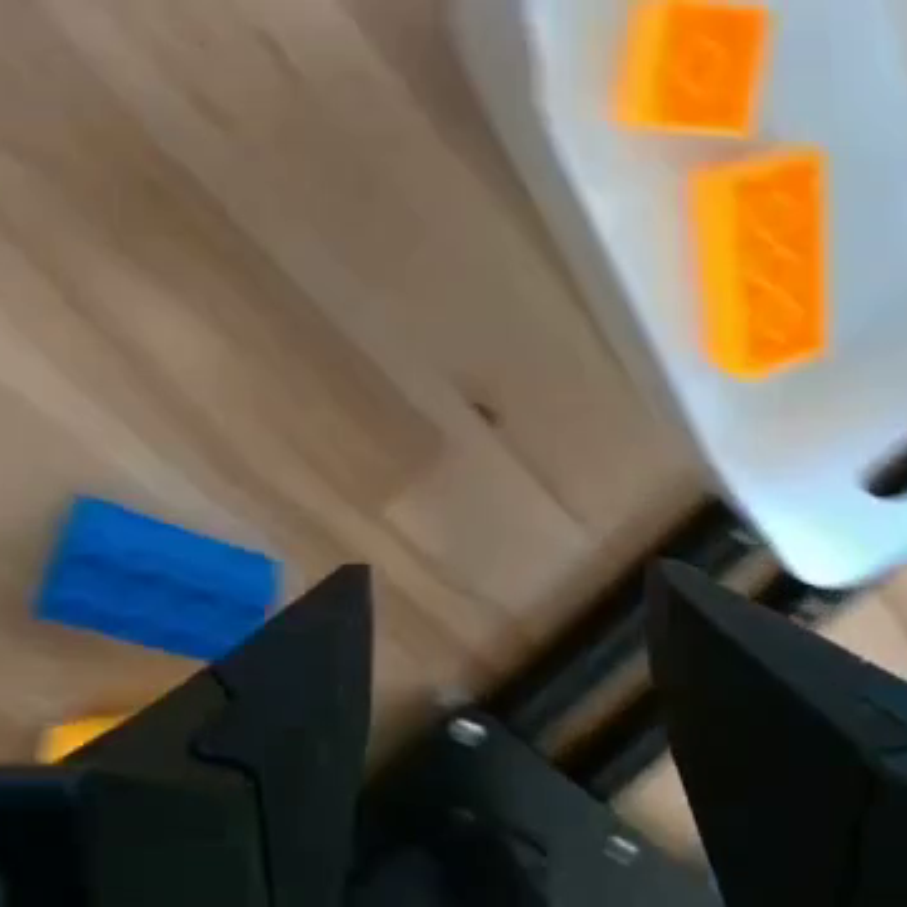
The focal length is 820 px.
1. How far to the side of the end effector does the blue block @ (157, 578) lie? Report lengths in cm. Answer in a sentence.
To line the gripper up with the blue block @ (157, 578), it needs to move 9.5 centimetres to the left.
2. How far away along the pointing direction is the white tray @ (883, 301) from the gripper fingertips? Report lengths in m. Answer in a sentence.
The forward offset of the white tray @ (883, 301) from the gripper's fingertips along the gripper's axis is 0.197 metres.
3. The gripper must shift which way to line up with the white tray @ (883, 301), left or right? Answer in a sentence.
Compared with the jaws, the white tray @ (883, 301) is off to the right.
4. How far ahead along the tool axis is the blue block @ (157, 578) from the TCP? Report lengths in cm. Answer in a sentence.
The along-axis distance from the fingertips to the blue block @ (157, 578) works out to 11.9 centimetres.
